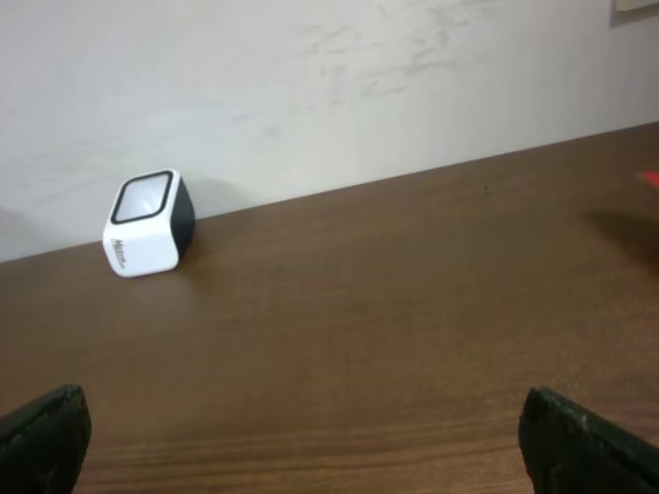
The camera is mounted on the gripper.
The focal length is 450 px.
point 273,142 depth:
0.60 meters.
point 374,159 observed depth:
0.61 meters.
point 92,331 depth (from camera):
0.46 meters.
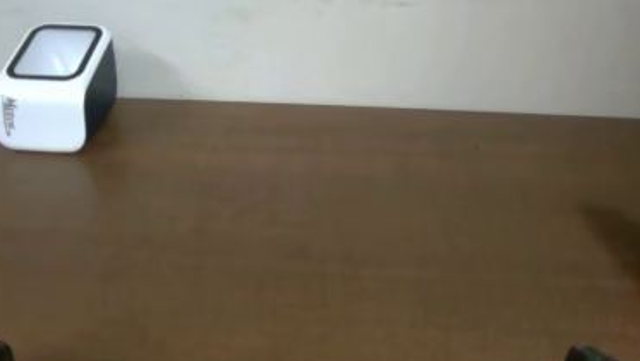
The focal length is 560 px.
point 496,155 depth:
0.55 meters.
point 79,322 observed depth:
0.33 meters.
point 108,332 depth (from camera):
0.33 meters.
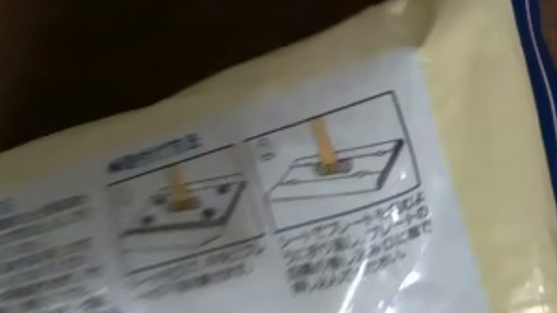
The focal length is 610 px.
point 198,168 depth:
0.12 meters.
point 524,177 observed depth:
0.11 meters.
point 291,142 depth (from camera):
0.12 meters.
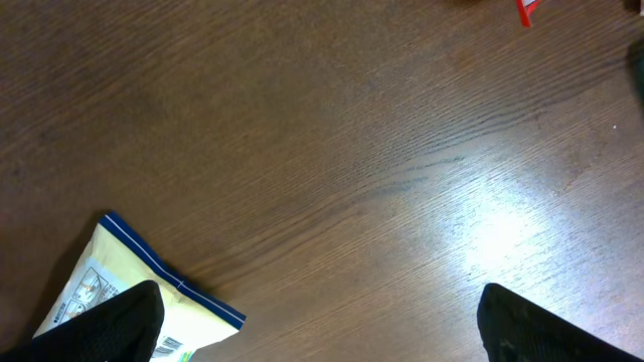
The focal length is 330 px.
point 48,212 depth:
0.26 meters.
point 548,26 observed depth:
0.25 meters.
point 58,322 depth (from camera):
0.27 meters.
